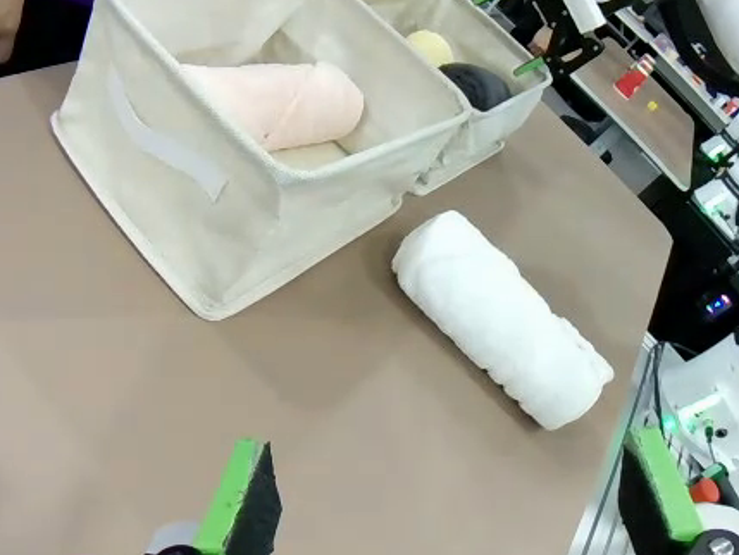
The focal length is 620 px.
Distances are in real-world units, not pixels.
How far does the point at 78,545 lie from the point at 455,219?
37.9 centimetres

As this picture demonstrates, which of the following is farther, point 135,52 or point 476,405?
point 476,405

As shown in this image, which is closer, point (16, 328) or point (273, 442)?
point (16, 328)

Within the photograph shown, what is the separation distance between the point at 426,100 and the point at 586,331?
12.61 inches

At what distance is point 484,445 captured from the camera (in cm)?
48.8

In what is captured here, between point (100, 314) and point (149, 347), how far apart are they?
0.125 feet

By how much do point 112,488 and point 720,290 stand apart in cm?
255.5

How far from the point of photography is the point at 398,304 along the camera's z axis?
21.12 inches

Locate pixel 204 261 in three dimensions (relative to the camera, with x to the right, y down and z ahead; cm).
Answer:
(-11.1, -1.1, 41.2)

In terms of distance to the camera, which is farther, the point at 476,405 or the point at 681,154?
the point at 681,154

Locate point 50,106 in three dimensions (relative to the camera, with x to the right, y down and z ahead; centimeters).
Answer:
(-26.3, -13.7, 45.4)

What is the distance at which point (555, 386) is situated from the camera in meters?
0.491

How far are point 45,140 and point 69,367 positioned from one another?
192mm

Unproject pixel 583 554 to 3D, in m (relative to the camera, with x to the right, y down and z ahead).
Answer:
(0.249, 0.333, 0.669)

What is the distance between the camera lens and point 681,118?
2.352 m

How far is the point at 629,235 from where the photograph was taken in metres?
0.935

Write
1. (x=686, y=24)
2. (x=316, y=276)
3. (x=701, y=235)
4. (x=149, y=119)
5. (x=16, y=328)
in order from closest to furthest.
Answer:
1. (x=16, y=328)
2. (x=149, y=119)
3. (x=316, y=276)
4. (x=686, y=24)
5. (x=701, y=235)

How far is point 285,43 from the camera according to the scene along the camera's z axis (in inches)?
23.74

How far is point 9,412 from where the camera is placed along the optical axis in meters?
0.306

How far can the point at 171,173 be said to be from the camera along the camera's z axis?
0.394 meters

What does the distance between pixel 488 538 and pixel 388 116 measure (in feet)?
1.287

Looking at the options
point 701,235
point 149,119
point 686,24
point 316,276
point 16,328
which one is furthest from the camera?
point 701,235

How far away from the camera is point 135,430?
0.346 meters
